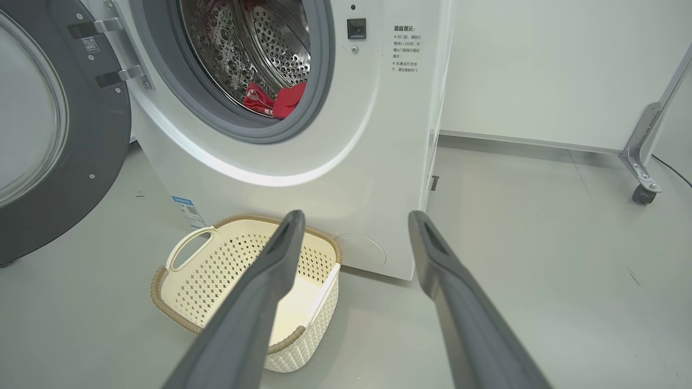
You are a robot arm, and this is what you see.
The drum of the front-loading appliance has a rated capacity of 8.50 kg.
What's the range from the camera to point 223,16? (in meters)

0.618

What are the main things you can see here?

Washing machine, basket, red cloth, wheeled metal leg

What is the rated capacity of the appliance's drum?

The drum's rated capacity is 8.50 kg.

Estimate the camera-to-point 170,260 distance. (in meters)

0.448

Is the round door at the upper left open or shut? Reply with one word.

Open

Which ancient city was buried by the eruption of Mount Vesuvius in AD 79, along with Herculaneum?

Pompeii

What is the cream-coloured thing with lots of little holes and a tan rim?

A laundry basket

